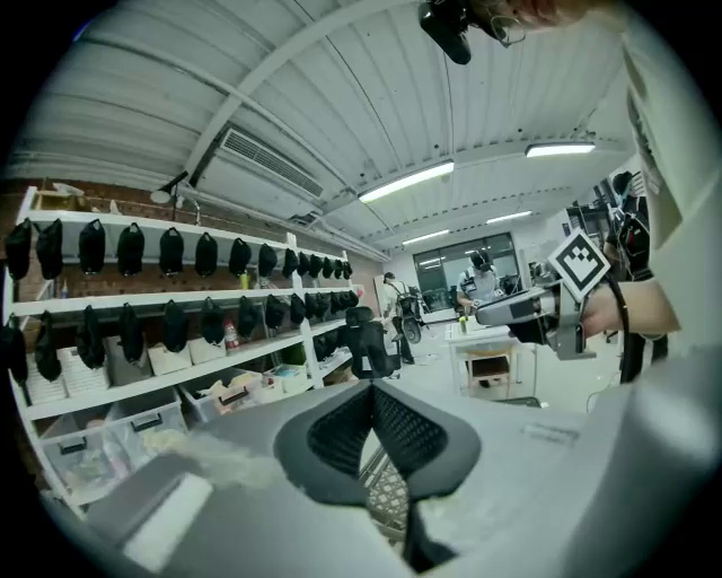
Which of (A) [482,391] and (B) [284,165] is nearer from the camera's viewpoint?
(B) [284,165]

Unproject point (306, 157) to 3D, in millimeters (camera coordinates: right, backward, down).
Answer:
(-670, -1521, -1523)

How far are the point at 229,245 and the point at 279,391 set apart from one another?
116.5 cm

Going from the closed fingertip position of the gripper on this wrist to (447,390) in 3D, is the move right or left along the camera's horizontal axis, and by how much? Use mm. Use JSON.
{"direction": "right", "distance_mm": 934}

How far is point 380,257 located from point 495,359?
406.8 cm

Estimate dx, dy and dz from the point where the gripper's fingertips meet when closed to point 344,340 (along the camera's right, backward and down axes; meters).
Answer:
(-0.253, -1.721, 0.449)

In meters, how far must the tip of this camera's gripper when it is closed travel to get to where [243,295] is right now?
1.233

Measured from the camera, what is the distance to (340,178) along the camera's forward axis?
196.2 centimetres

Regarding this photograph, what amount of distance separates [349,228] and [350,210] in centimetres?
76.9

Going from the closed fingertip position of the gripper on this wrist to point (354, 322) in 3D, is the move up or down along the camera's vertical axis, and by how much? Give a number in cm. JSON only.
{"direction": "down", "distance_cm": 22.5}

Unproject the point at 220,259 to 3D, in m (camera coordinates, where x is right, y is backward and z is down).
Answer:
(-1.287, -1.209, -0.316)

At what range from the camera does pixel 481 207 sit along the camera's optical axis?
316.9cm

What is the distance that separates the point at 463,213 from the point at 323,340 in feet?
12.737

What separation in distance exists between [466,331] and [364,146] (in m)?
2.129

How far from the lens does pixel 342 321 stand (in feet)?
6.742

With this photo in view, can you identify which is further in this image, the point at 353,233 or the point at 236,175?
the point at 353,233

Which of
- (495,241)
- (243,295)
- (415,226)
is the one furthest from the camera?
(495,241)

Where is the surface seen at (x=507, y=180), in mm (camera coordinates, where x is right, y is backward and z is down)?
(2566, -2225, -2108)

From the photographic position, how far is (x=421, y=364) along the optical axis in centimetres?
263.1

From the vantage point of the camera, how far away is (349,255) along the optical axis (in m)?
3.975

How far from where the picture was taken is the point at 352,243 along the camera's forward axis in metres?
3.519

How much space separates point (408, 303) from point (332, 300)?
1345 mm

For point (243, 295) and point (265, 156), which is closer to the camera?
point (243, 295)

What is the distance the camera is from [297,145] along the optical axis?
4.344 ft

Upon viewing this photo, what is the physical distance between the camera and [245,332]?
97.2 cm

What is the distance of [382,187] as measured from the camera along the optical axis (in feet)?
6.004

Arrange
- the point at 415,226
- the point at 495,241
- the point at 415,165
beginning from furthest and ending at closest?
1. the point at 495,241
2. the point at 415,226
3. the point at 415,165
